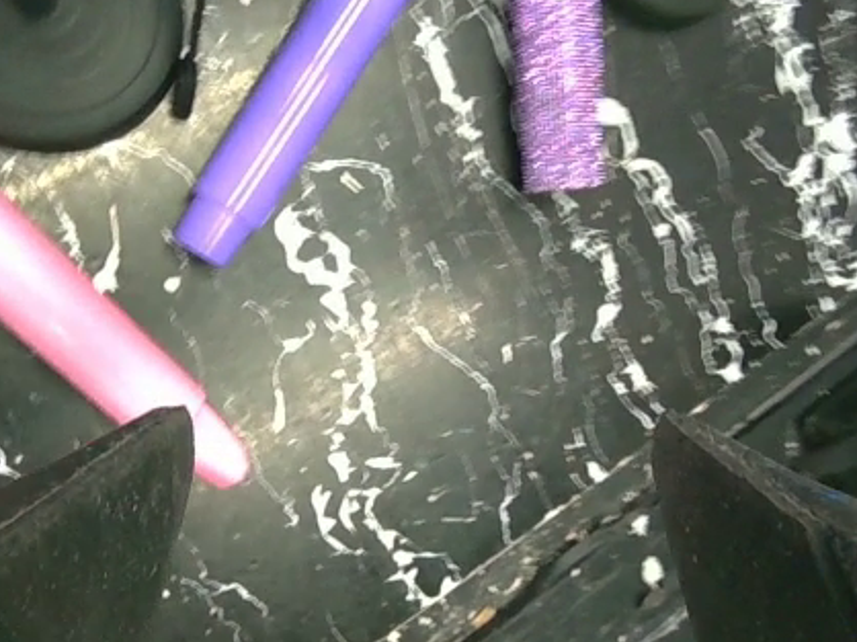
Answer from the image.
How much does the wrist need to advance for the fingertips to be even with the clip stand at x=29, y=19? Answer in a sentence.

The remaining forward travel before the fingers are even with the clip stand at x=29, y=19 is 0.194 m.

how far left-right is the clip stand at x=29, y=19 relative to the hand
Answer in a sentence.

To be in line with the clip stand at x=29, y=19, the fingertips should slide 0.147 m left.

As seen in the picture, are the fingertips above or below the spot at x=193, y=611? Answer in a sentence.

The fingertips appear above the spot at x=193, y=611 in the picture.

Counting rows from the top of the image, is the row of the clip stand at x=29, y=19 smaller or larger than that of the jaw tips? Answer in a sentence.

The row number is smaller for the clip stand at x=29, y=19.

